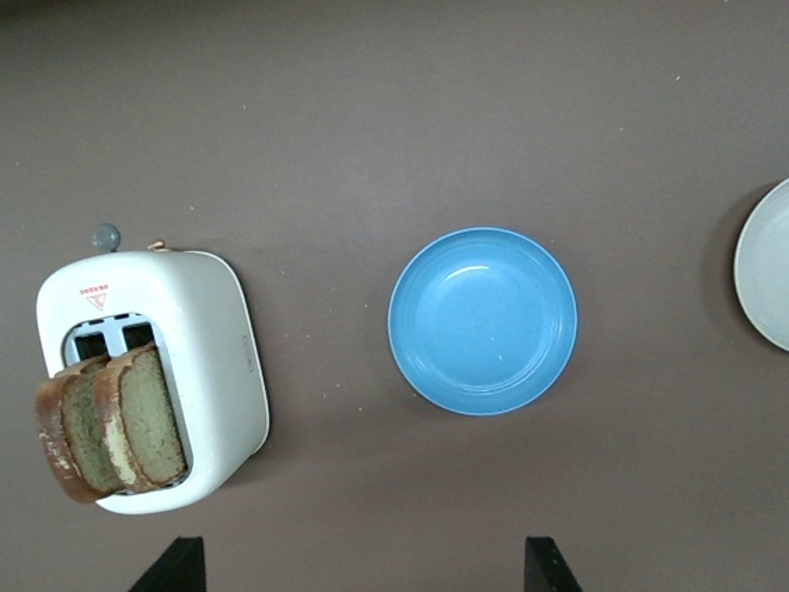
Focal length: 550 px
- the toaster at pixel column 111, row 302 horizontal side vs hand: left
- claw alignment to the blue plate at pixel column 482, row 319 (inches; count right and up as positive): 3.9, 2.0
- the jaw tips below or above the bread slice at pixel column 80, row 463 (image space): below
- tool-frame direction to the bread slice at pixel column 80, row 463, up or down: down
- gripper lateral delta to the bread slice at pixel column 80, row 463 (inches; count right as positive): -8.8
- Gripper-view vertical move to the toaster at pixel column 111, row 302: up
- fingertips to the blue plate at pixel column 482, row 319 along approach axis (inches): 17.0
